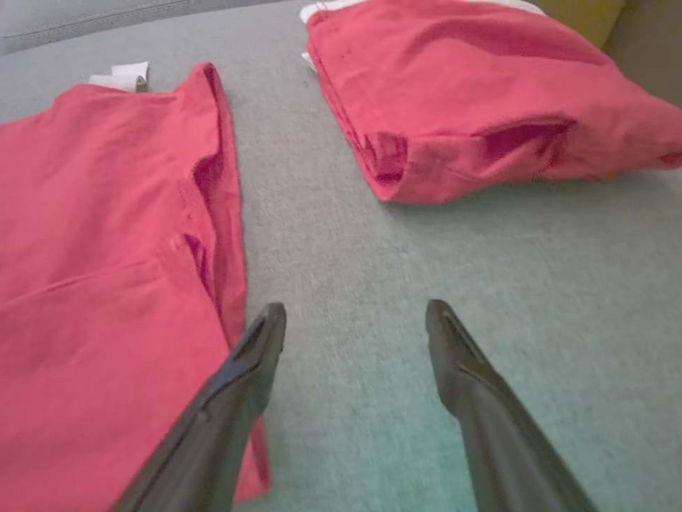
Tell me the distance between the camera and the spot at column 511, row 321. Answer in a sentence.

Seen from the camera, the spot at column 511, row 321 lies at a depth of 5.6 in.

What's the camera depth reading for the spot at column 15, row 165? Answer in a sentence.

The spot at column 15, row 165 is at a depth of 7.9 in.

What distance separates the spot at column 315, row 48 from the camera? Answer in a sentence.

Relative to the camera, the spot at column 315, row 48 sits at a depth of 8.7 in.

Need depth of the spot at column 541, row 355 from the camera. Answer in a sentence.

The scene depth at the spot at column 541, row 355 is 5.3 in.

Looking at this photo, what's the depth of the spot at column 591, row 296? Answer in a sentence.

In this image, the depth of the spot at column 591, row 296 is roughly 5.8 in.

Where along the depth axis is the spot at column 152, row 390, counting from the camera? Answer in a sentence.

The spot at column 152, row 390 is at a depth of 5.1 in.

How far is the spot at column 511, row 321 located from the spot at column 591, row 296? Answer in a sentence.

Taking depth into account, the spot at column 511, row 321 and the spot at column 591, row 296 are 1.6 in apart.

